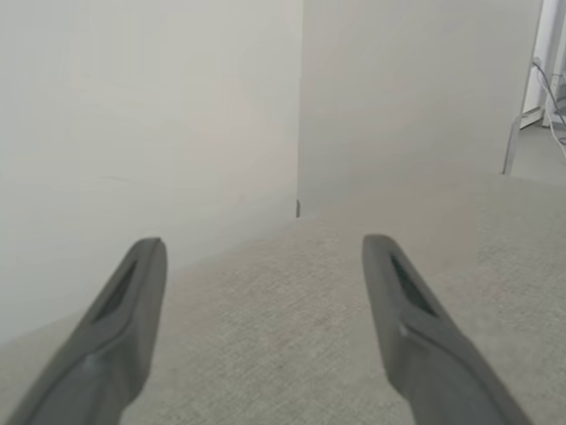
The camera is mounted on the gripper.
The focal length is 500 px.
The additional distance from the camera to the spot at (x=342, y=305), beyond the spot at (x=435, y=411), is 186mm.
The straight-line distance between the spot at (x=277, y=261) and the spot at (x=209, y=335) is 79mm.
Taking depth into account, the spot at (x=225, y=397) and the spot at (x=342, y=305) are 82mm apart.
